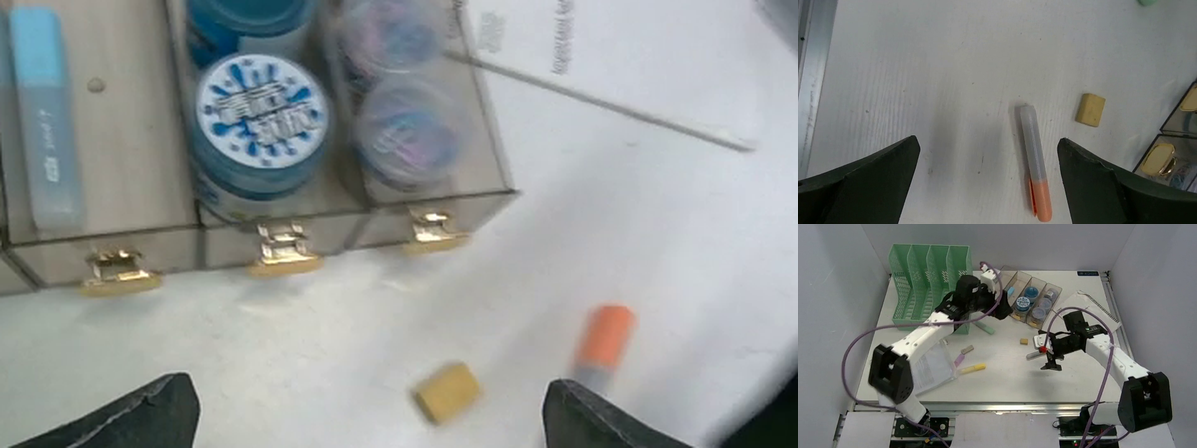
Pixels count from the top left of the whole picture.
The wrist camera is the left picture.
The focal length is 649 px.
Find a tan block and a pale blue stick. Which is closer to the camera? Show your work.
Tan block: at (448, 392), depth ≈ 36.7 cm
Pale blue stick: at (43, 106), depth ≈ 33.1 cm
Compare the depths: 33.1 < 36.7
Answer: pale blue stick
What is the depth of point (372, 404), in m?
0.37
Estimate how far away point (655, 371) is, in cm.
42.3
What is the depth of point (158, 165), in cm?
35.9
